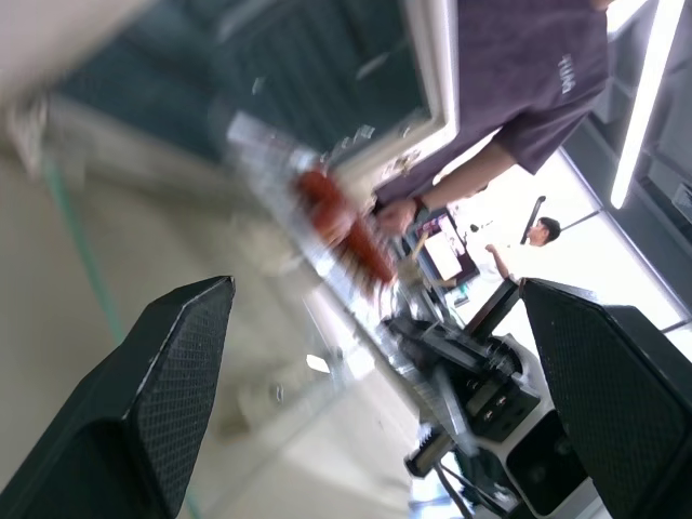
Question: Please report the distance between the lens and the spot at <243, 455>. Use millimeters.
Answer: 192 millimeters.

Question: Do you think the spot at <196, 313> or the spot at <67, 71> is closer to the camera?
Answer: The spot at <196, 313>.

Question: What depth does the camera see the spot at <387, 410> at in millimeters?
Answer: 364 millimeters.

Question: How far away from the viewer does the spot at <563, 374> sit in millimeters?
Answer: 85 millimeters.

